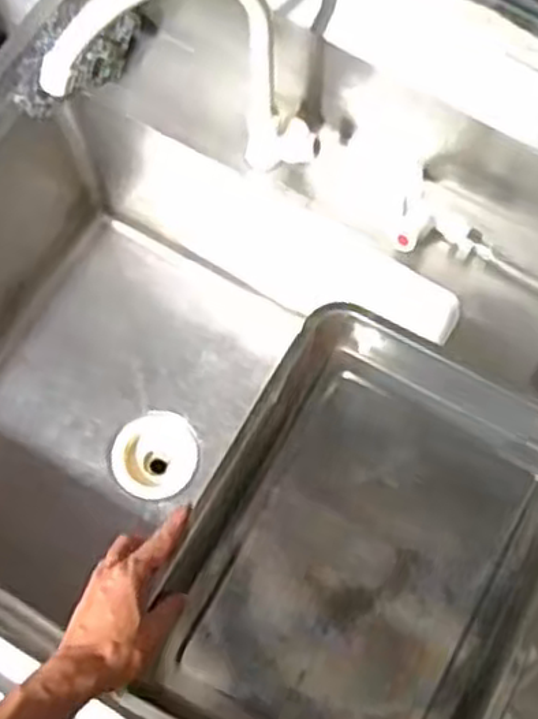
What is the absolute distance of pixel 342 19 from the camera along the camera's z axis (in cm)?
83.5

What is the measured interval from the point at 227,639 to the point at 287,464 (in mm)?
161

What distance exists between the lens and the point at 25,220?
1069 mm

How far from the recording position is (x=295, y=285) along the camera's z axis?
1.225 meters

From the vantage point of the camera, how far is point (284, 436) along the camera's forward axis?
79.3 centimetres

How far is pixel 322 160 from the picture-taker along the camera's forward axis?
37.93 inches

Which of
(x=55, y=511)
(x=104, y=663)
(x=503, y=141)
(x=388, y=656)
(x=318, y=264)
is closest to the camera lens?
(x=104, y=663)

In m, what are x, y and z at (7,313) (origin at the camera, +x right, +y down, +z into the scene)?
(-0.330, -0.056, 1.132)

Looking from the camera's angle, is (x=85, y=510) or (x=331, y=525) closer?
(x=331, y=525)

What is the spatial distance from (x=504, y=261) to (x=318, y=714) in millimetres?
478

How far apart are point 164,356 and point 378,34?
1.615ft

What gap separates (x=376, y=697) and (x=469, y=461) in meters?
0.221

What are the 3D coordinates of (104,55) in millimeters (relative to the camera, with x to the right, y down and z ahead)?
(-168, -308, 940)

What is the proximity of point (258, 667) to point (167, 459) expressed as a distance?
49.6 cm

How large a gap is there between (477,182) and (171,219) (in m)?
0.490

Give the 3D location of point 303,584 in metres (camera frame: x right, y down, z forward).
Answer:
(0.029, 0.191, 0.736)

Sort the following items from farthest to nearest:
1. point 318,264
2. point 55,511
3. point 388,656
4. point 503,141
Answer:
point 318,264 > point 55,511 > point 503,141 > point 388,656

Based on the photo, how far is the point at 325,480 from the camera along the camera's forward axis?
77.1 centimetres

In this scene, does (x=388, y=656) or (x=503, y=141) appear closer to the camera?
(x=388, y=656)

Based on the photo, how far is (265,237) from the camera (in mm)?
1237

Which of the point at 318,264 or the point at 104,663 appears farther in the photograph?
the point at 318,264

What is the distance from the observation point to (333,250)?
4.016 ft

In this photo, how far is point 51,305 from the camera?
117.6 cm
